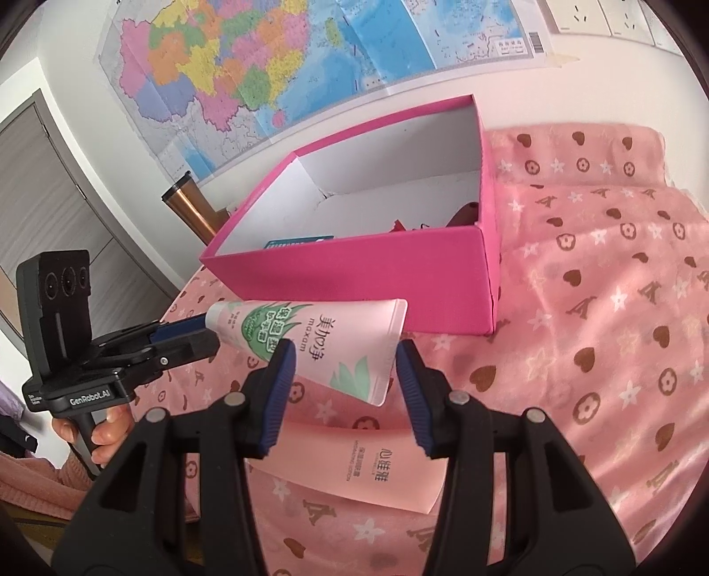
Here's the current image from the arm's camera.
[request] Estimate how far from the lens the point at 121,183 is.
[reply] 87.0 cm
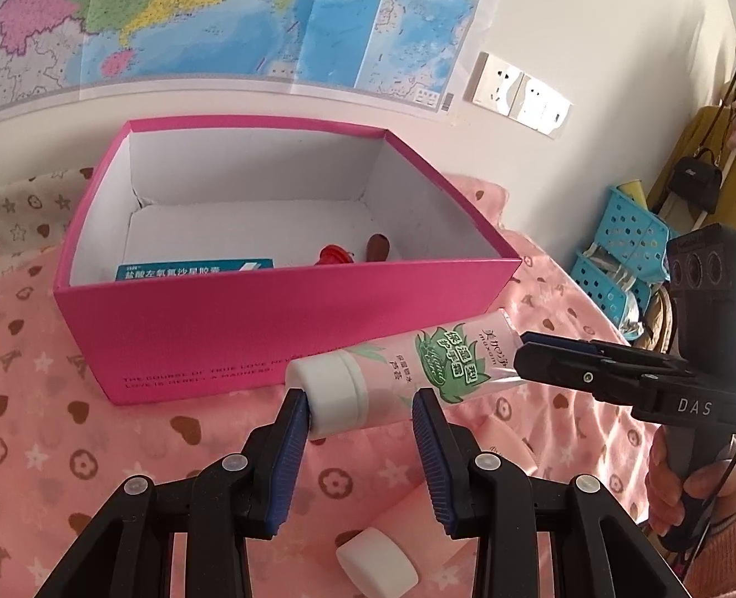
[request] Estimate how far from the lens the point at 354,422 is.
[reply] 12.1 cm
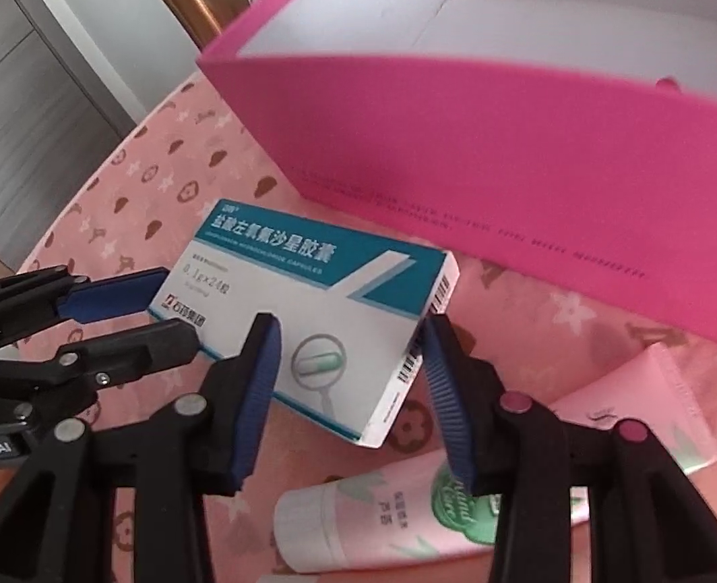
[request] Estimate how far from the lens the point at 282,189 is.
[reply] 25.3 cm
